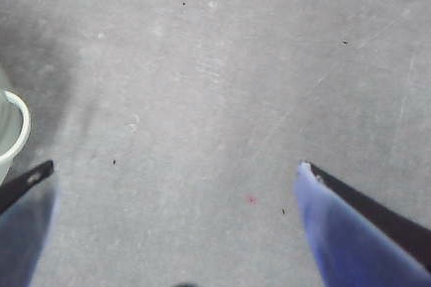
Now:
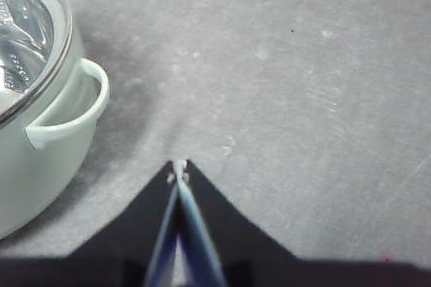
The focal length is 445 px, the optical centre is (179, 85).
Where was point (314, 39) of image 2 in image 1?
[202, 11]
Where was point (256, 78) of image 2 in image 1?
[154, 56]
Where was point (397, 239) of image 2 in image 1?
[259, 184]
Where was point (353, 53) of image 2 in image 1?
[234, 24]
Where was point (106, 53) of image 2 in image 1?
[16, 42]
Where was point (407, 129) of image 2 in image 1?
[272, 92]
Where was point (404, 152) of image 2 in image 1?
[268, 113]
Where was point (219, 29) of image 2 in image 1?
[119, 6]
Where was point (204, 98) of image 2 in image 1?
[111, 80]
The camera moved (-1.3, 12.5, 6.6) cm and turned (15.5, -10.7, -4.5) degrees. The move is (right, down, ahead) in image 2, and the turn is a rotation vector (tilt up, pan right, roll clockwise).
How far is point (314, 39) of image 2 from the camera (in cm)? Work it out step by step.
Match in image 1: (202, 11)
Lens distortion: small
Without the rotation = (202, 11) rotated by (-15.5, 10.7, 4.5) degrees = (288, 138)
Shift in y = 138 − 39 = 99 px
Pixels from centre = 138 − 85 = 53 px
Depth = (focal length × move down − pixels from centre × move ahead) ÷ shift = (445 × 12.5 − 53 × 6.6) ÷ 99 = (5562.5 − 349.8) ÷ 99 = 5212.7 ÷ 99 = 52.7 cm
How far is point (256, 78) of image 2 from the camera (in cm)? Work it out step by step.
Match in image 1: (154, 56)
Lens distortion: small
Without the rotation = (154, 56) rotated by (-15.5, 10.7, 4.5) degrees = (236, 180)
Shift in y = 180 − 78 = 102 px
Pixels from centre = 180 − 85 = 95 px
Depth = (focal length × move down − pixels from centre × move ahead) ÷ shift = (445 × 12.5 − 95 × 6.6) ÷ 102 = (5562.5 − 627) ÷ 102 = 4935.5 ÷ 102 = 48.4 cm
